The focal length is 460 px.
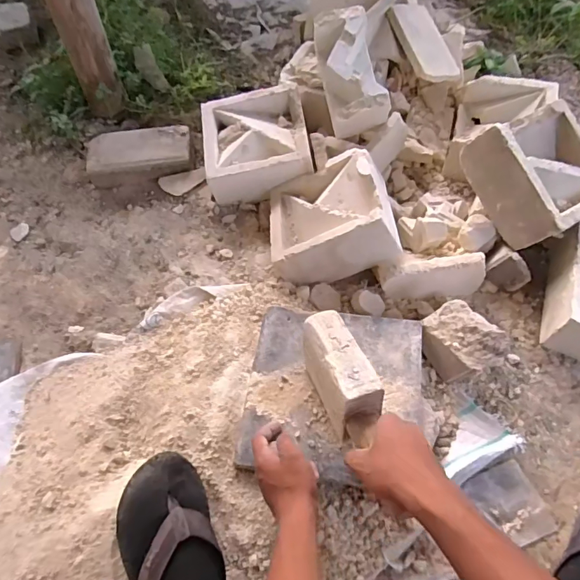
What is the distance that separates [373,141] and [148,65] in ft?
1.846

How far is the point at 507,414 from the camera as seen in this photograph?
70.7 centimetres

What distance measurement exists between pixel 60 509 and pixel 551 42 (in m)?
1.423

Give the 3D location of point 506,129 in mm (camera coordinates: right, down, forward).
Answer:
(345, -256, 734)

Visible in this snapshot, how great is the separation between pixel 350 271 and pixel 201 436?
1.165 ft

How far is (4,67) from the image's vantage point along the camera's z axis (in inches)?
49.51

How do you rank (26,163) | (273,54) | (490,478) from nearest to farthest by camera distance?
(490,478)
(26,163)
(273,54)

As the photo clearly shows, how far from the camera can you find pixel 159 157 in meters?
0.931

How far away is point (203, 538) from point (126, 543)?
94 millimetres

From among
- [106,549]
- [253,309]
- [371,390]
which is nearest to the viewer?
[371,390]

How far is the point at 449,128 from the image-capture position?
1003mm

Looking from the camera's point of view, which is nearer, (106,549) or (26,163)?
(106,549)

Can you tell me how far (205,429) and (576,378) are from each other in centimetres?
58.4

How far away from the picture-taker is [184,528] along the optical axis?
538 mm

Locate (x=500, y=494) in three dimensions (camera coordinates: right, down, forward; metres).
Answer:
(0.292, 0.283, 0.638)

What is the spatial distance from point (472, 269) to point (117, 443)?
602 mm

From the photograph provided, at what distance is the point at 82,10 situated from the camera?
0.882 metres

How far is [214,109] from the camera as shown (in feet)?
3.034

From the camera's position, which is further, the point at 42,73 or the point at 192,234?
the point at 42,73

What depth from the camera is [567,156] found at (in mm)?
806

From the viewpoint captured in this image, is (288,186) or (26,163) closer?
(288,186)

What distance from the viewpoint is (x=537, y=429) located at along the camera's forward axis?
696 mm

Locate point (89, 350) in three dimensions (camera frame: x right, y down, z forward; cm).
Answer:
(-34.6, 10.5, 79.6)
